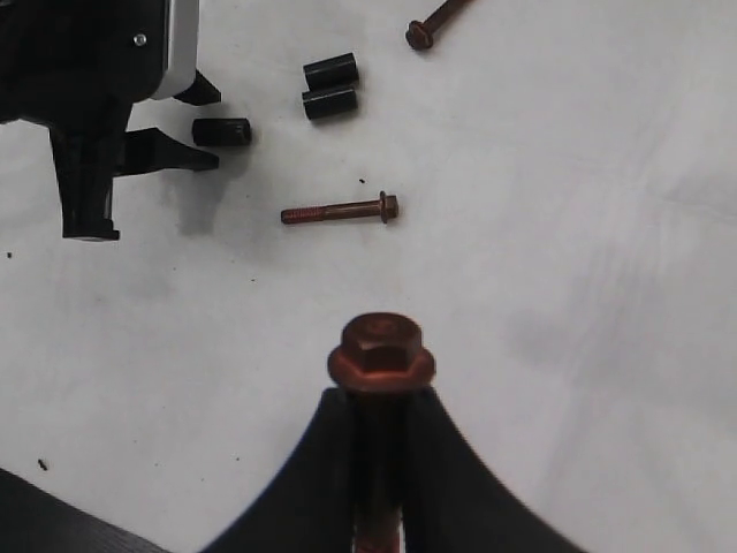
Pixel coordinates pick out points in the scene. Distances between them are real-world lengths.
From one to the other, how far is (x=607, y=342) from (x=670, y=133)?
14.3 cm

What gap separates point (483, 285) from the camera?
352mm

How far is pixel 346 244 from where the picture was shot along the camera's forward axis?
1.192 ft

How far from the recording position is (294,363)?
0.349 metres

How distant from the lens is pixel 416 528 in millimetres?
87

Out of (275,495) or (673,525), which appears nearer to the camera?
(275,495)

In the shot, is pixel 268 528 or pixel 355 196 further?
pixel 355 196

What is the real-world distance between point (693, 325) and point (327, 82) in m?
0.271

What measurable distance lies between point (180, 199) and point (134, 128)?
63 mm

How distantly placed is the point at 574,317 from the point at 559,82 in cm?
15.7

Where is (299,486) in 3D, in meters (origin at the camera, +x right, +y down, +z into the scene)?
(-0.010, 0.033, 0.079)

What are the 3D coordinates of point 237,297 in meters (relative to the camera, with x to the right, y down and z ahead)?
(-0.087, 0.029, 0.360)

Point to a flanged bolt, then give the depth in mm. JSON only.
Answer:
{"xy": [380, 351], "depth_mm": 94}

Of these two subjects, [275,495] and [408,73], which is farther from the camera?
[408,73]

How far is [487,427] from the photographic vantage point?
333 millimetres

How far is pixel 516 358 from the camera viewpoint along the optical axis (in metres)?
0.341

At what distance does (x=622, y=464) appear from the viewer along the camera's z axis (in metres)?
0.324

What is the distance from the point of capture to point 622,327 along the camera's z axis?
341 millimetres
